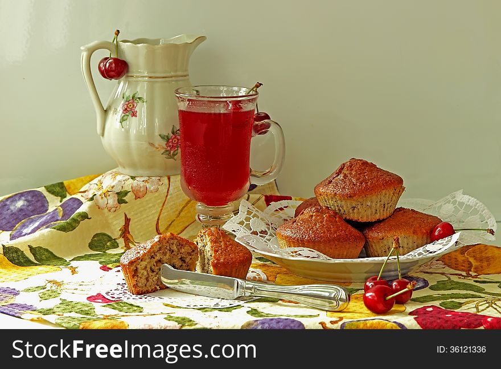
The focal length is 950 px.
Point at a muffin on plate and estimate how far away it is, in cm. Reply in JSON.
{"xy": [360, 191], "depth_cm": 83.3}
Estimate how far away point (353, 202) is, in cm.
83.7
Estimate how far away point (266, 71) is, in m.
1.033
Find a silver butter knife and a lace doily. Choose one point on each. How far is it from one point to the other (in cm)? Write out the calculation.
Silver butter knife: at (254, 288), depth: about 76.8 cm
Lace doily: at (284, 210), depth: about 93.2 cm
Difference in the image plane: about 6.5 cm
Depth difference = 93.2 - 76.8 = 16.4 cm
Distance = sqrt(difference in the image plane^2 + depth difference^2) = sqrt(6.5^2 + 16.4^2) = 17.6 cm
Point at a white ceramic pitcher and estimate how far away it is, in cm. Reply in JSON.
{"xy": [143, 102], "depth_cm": 94.9}
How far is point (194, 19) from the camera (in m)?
1.018
